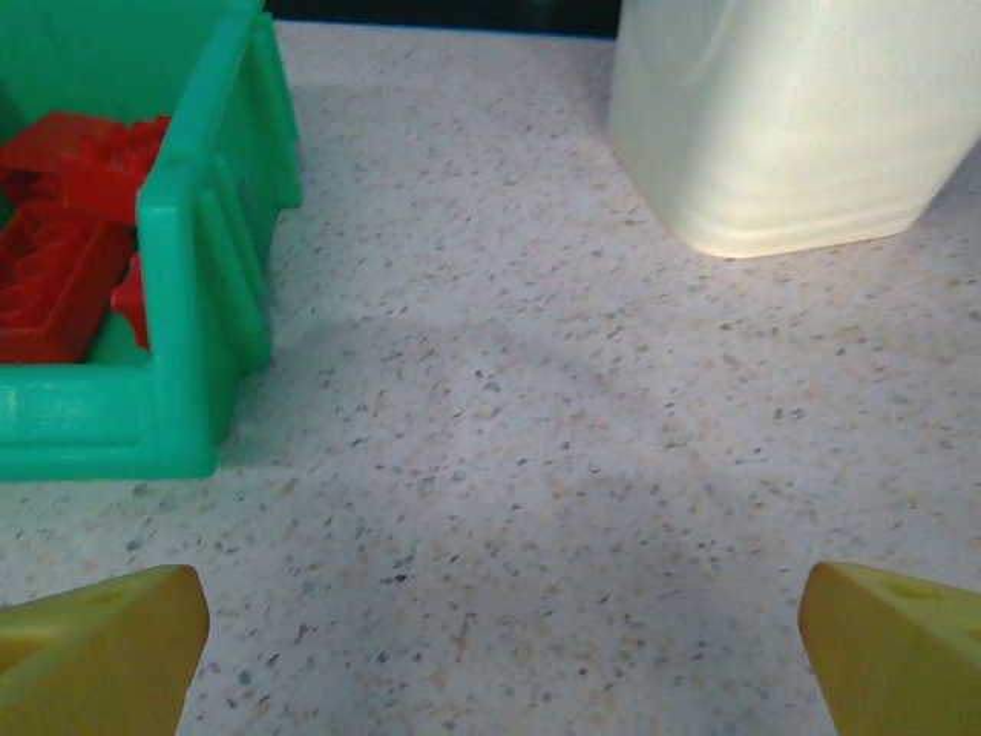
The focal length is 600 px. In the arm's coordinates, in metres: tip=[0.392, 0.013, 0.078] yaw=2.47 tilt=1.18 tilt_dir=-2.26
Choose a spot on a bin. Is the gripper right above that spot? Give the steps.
Bin: at (200, 290)
Going straight down, the gripper lands at: (490, 698)
Offset right in the picture ~ -0.074 m
Offset up in the picture ~ 0.077 m
Picture right, in the arm's axes = (cos(yaw), sin(yaw)) = (cos(2.47), sin(2.47)) = (-0.783, 0.622)
Picture up, in the arm's axes = (-sin(yaw), cos(yaw)) = (-0.622, -0.783)
Move = offset right * picture right + offset up * picture up = -0.074 * (-0.783, 0.622) + 0.077 * (-0.622, -0.783) = (0.010, -0.106) m
Target = tip + move = (0.392, 0.013) + (0.010, -0.106) = (0.402, -0.093) m
Length of the move = sqrt(0.010**2 + (-0.106)**2) = 0.106 m
Lined up (within 0.02 m)? 0.106 >= 0.02, so no
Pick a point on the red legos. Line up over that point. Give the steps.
Red legos: at (62, 230)
Going straight down, the gripper lands at: (490, 698)
Offset right in the picture ~ -0.149 m
Offset up in the picture ~ 0.136 m
Picture right, in the arm's axes = (cos(yaw), sin(yaw)) = (cos(2.47), sin(2.47)) = (-0.783, 0.622)
Picture up, in the arm's axes = (-sin(yaw), cos(yaw)) = (-0.622, -0.783)
Move = offset right * picture right + offset up * picture up = -0.149 * (-0.783, 0.622) + 0.136 * (-0.622, -0.783) = (0.032, -0.199) m
Target = tip + move = (0.392, 0.013) + (0.032, -0.199) = (0.424, -0.186) m
Length of the move = sqrt(0.032**2 + (-0.199)**2) = 0.202 m
Lined up before moving (within 0.02 m)? 0.202 >= 0.02, so no
